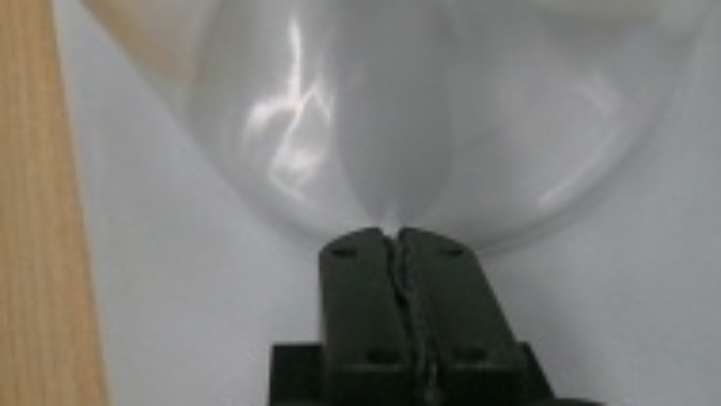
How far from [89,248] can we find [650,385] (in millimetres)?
90

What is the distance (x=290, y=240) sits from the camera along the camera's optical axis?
12.4cm

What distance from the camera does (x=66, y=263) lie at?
15.0 centimetres

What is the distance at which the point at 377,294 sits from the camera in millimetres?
90

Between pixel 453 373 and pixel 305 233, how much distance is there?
5.0 centimetres

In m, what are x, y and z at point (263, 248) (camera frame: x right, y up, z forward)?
(-0.015, -0.007, 0.128)

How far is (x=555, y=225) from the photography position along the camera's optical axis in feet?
0.408

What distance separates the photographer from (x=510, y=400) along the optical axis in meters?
0.074

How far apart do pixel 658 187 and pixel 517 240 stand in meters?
0.022

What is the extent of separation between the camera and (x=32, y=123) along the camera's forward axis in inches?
6.40

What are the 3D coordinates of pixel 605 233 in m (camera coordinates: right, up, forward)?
(0.036, -0.005, 0.122)

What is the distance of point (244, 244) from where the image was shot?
13.2 centimetres

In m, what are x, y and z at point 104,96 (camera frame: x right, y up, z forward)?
(-0.046, 0.019, 0.147)

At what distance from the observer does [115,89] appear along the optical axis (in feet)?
0.485

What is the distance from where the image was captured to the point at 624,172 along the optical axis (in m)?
0.125
